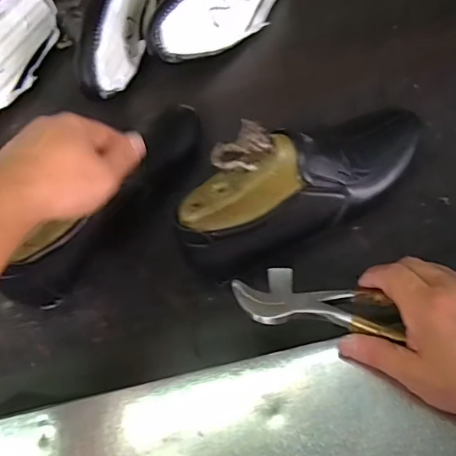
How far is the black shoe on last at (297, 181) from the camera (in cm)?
44.1
